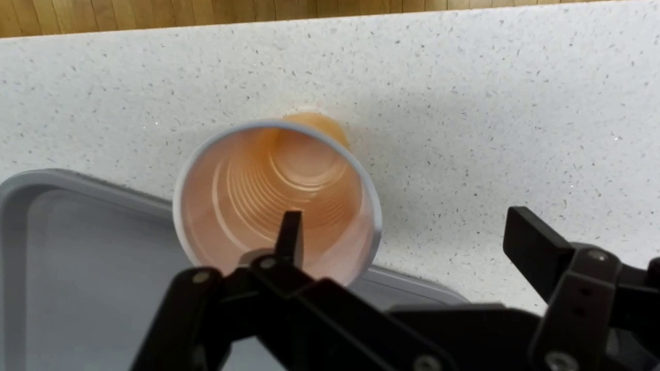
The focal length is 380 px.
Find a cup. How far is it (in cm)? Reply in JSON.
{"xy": [276, 166], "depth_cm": 27.8}
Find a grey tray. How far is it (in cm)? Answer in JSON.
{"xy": [93, 256], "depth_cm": 32.0}
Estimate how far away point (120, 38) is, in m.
0.259
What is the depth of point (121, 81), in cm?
26.9
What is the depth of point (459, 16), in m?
0.239
